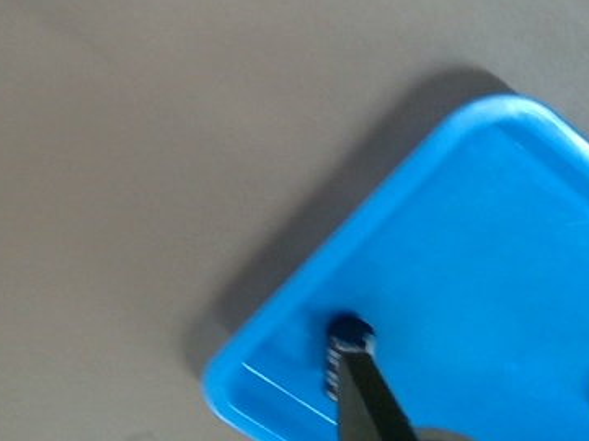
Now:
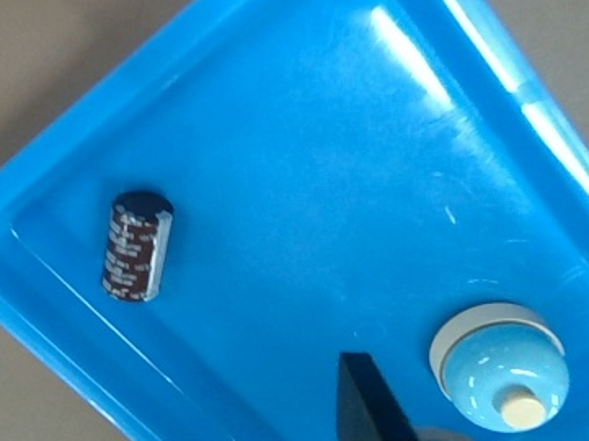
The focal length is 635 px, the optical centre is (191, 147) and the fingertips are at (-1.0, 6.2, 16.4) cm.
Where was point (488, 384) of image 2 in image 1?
out of view
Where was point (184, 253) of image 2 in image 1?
[383, 356]
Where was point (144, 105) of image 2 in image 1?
[346, 264]
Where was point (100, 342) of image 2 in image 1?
[328, 437]
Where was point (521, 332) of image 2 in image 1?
out of view
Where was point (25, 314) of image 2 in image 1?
[271, 429]
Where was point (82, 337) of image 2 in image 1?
[315, 436]
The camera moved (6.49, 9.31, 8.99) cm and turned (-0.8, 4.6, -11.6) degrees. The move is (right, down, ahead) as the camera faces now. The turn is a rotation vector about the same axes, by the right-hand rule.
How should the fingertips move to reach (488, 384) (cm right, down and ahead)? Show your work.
Same point in image 1: out of view, so can't triangulate
Depth ≈ 30.6 cm
Right of the camera ≈ 14.5 cm
Down from the camera ≈ 11.6 cm
From the fingertips = (right, down, depth) - fingertips = (14.5, 11.6, 30.6) - (-1.0, 6.2, 16.4) = (15.5, 5.4, 14.2) cm
Between the fingers? no
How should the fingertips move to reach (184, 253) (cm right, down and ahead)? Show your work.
Same point in image 1: (383, 356)
Lens distortion: small
Without the rotation = (383, 356) rotated by (0.8, -4.6, 11.6) degrees = (285, 371)
Shift in y = 371 - 253 = 118 px
Pixels from centre = 371 - 147 = 224 px
Depth = (focal length × move down - pixels from centre × move ahead) / shift = (635 × 9.31 - 224 × 8.99) / 118 = (5911.85 - 2013.76) / 118 = 3898.09 / 118 = 33.0 cm
Right of the camera = (x - centre x) × depth / focal length = (184 - 191) × 33.0 / 635 = -0.4 cm
Down from the camera = (y - centre y) × depth / focal length = (253 - 147) × 33.0 / 635 = 5.5 cm
From the fingertips = (right, down, depth) - fingertips = (-0.4, 5.5, 33.0) - (-1.0, 6.2, 16.4) = (0.6, -0.7, 16.6) cm
Between the fingers? no
